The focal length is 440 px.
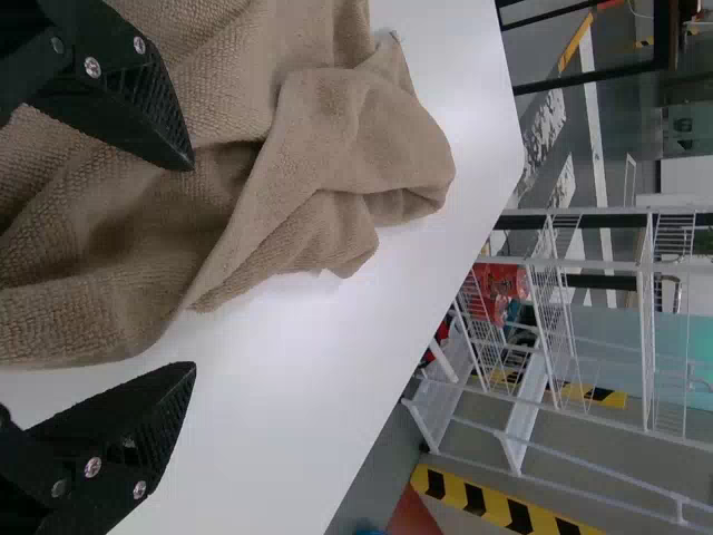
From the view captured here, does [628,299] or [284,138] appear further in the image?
[628,299]

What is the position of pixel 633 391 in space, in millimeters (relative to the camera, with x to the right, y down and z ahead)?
(1184, 555, 1895)

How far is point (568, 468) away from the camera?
1.79 m

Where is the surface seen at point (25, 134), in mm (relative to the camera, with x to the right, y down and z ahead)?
(-139, -54, 179)

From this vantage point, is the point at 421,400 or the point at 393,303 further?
the point at 421,400

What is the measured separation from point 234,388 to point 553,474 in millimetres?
1908

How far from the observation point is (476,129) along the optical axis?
549mm

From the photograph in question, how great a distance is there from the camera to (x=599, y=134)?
519.5cm

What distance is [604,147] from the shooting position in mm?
5429

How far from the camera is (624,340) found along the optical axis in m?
2.07

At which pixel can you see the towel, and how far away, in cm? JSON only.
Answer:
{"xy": [324, 167], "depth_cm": 25.6}

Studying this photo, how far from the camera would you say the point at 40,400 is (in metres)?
0.20

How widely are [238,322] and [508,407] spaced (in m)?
2.04

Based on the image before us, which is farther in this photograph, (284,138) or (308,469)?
(308,469)

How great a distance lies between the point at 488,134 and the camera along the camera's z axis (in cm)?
57.7

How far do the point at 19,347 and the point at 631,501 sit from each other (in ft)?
6.61

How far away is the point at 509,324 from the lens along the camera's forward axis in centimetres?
202.2

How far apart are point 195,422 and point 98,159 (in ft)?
0.53
